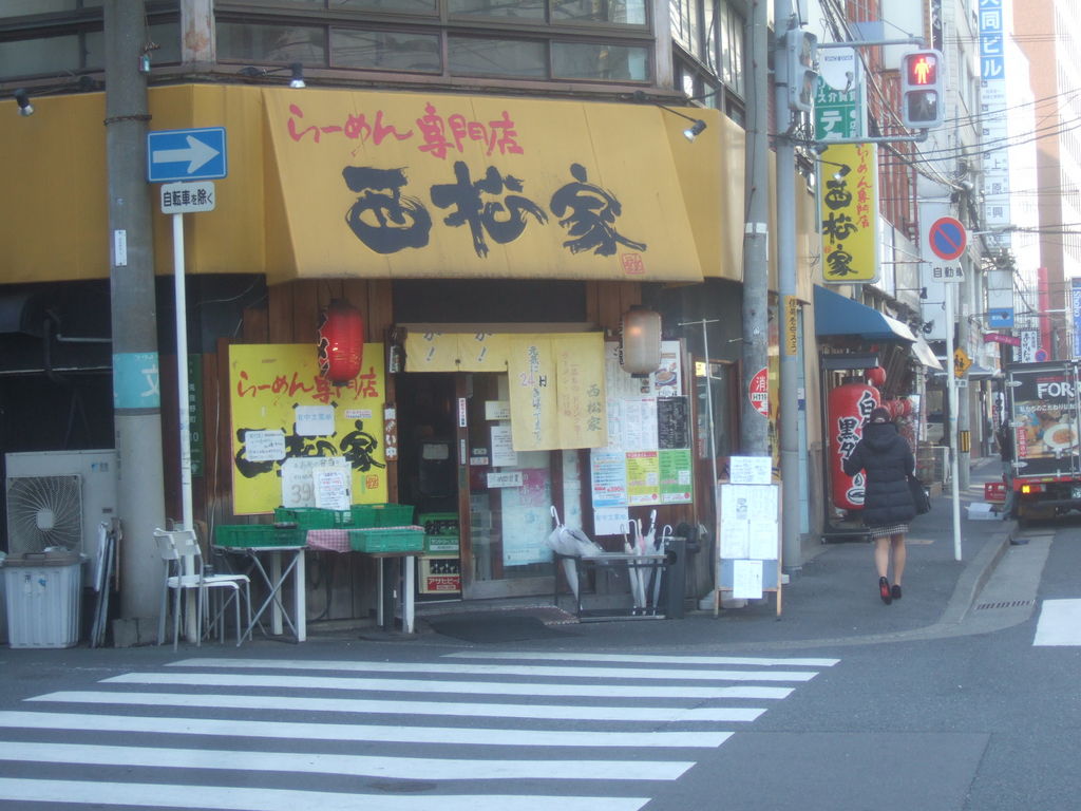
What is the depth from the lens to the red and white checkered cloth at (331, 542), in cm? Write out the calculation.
Edges: (306, 540), (349, 540)
Actual span parallel to the image plane: about 38.7 cm
Span in pixels = 349 - 306 = 43 px
Focal length: about 1280 px
Depth = focal length * actual span / span in pixels = 1280 * 38.7 / 43 = 1152.0 cm
